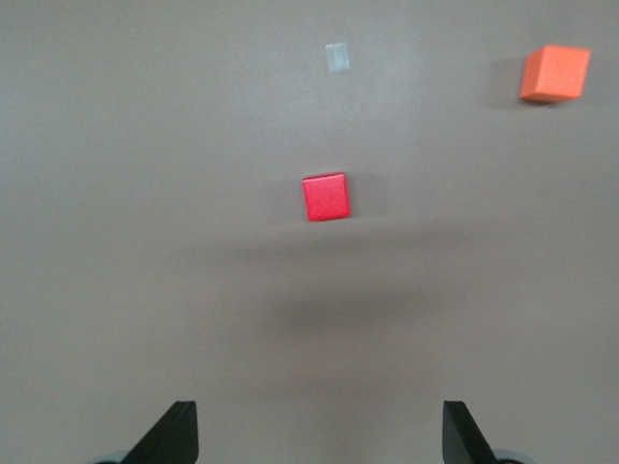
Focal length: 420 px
(1) What's the along-axis gap between the gripper tips and the block seen at (x=555, y=71) (centimeters)?
Solution: 30.3 centimetres.
(2) Tell me the horizontal and vertical moves to align the end effector with the block seen at (x=555, y=71). (Unit: centimeters)
Solution: Right by 23.4 centimetres, then up by 23.3 centimetres.
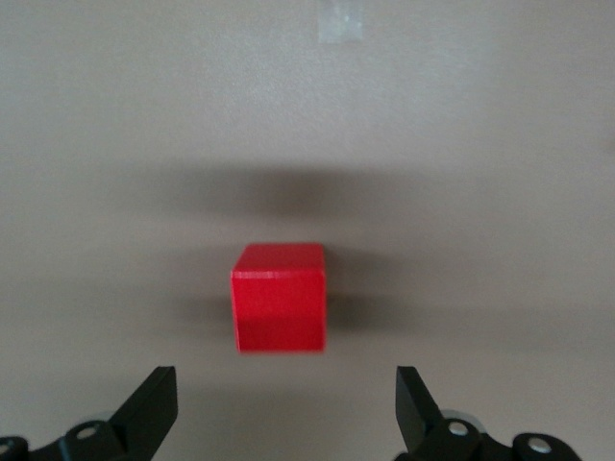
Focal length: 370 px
(3) What's the along-axis gap between the gripper tips and the red block seen at (x=276, y=278) (centimeters)?
Solution: 3.6 centimetres.
(4) Tell me the horizontal and vertical moves to align the end effector with the red block seen at (x=276, y=278). (Unit: centimeters)
Solution: Left by 0.8 centimetres, then up by 3.6 centimetres.
